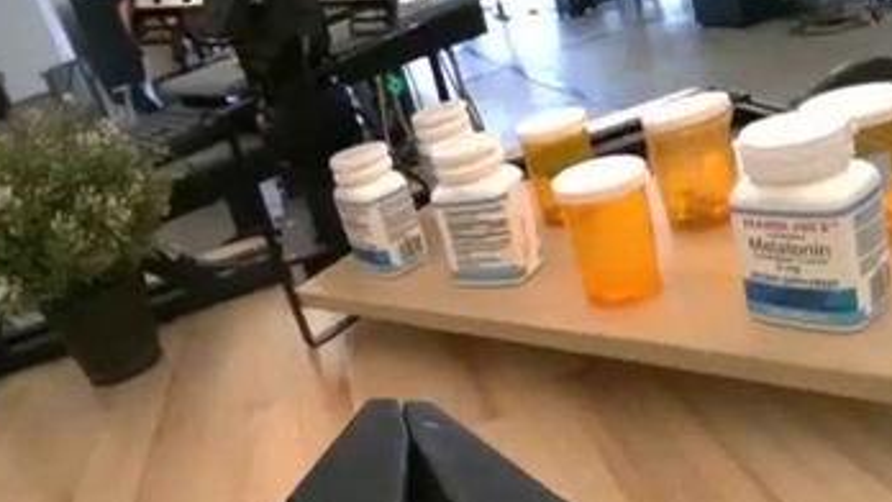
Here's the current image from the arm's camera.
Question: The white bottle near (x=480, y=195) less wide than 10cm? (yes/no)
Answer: Yes

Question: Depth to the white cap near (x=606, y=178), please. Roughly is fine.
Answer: Estimated at 39cm.

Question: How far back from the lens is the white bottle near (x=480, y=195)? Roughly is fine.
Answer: Its depth is about 46cm.

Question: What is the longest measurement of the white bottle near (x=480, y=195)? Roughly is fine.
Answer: It's 9cm long.

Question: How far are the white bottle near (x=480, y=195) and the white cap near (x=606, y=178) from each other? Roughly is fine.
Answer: Somewhere around 9cm.

